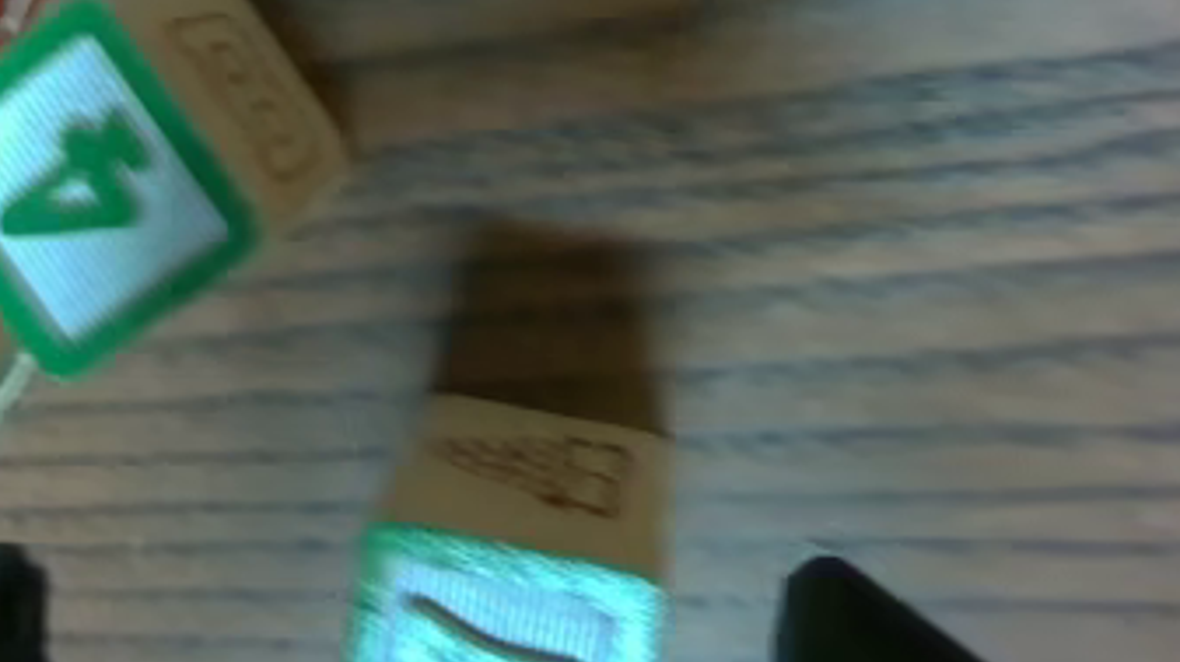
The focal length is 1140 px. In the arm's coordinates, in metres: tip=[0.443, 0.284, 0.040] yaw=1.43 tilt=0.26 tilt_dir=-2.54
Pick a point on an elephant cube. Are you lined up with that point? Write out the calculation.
Elephant cube: pixel (509, 551)
Where the gripper would land: (469, 514)
Gap right in the picture: about 0.004 m
Gap up in the picture: about -0.001 m
Picture right, in the arm's axes = (cos(yaw), sin(yaw)) = (cos(1.43), sin(1.43)) = (0.140, 0.990)
Picture up, in the arm's axes = (-sin(yaw), cos(yaw)) = (-0.990, 0.140)
Move = gap right * picture right + gap up * picture up = 0.004 * (0.140, 0.990) + (-0.001) * (-0.990, 0.140) = (0.002, 0.004) m
Target = tip + move = (0.443, 0.284) + (0.002, 0.004) = (0.445, 0.288) m
Length of the move = sqrt(0.002^2 + 0.004^2) = 0.004 m
Lined up (within 0.02 m)? 0.004 < 0.02, so yes
